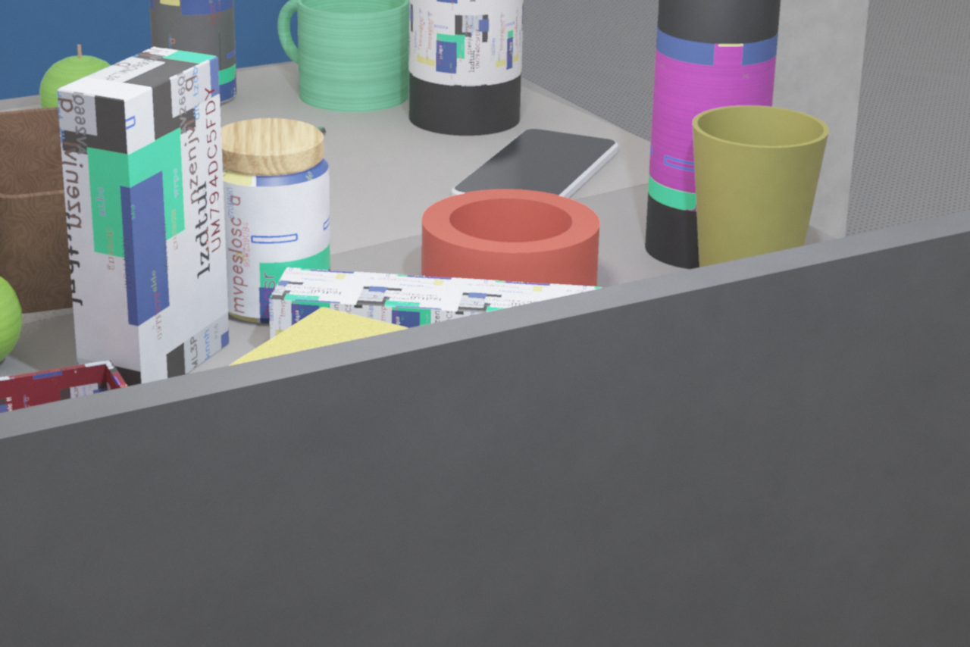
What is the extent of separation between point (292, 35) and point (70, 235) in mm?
2549

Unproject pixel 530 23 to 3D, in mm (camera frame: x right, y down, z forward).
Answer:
(102, -671, 4270)

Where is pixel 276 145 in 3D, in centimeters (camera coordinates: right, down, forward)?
(-12.1, -10.3, 110.9)

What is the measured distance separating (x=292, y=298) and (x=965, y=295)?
0.38 meters

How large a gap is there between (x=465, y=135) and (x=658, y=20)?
30.4cm

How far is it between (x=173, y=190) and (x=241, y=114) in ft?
1.63

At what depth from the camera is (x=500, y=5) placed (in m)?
1.44

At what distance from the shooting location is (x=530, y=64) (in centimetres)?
396.7

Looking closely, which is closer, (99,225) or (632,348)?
(632,348)

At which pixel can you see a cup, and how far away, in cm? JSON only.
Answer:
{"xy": [755, 179], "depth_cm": 112.4}

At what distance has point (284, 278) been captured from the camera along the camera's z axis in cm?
110.7

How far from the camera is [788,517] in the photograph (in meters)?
0.90

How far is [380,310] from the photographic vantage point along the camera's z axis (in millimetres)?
1076

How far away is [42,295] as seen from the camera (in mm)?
1149

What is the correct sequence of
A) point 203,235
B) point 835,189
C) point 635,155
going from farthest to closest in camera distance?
point 835,189 > point 635,155 > point 203,235

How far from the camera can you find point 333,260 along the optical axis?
4.060 ft

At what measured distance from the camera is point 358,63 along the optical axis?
4.946 ft

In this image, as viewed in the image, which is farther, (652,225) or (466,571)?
(652,225)
